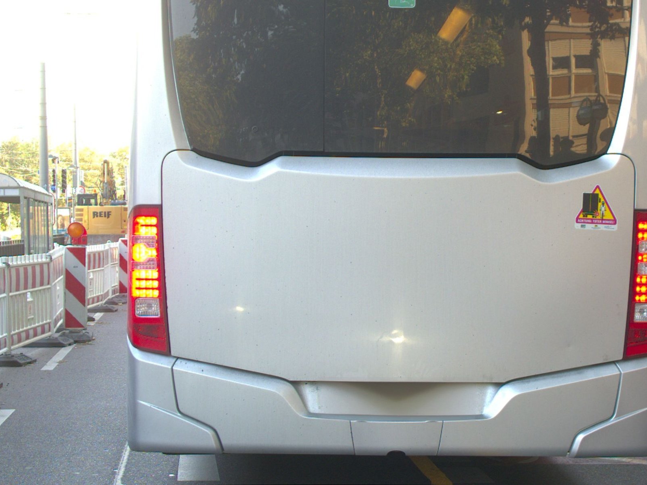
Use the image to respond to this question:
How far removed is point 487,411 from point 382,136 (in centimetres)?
133

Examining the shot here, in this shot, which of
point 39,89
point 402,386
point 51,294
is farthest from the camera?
point 39,89

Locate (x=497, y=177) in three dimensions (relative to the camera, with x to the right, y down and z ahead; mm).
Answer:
(788, -291, 6256)

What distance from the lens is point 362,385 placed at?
20.5 feet

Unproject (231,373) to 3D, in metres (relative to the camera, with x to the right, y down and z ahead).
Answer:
(-0.42, 0.59, 6.27)

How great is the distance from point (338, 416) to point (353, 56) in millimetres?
1622

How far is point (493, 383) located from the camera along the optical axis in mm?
6269

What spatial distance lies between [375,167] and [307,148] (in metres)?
0.32

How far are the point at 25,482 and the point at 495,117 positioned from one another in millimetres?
3608

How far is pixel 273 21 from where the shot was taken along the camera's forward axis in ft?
20.5

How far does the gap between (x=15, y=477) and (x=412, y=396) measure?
288cm

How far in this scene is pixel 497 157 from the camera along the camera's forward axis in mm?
6238

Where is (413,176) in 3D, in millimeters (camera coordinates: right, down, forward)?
(405, -296, 6261)

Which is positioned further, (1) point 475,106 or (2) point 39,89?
(2) point 39,89

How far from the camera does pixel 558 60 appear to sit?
626 centimetres

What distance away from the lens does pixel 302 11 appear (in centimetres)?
625

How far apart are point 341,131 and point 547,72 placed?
97cm

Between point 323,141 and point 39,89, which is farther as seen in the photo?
point 39,89

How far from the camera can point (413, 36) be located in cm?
625

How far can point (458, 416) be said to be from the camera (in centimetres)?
625

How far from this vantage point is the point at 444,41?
20.4ft

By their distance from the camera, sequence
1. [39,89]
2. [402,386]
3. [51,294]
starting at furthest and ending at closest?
1. [39,89]
2. [51,294]
3. [402,386]

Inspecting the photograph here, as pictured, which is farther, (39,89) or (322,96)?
(39,89)
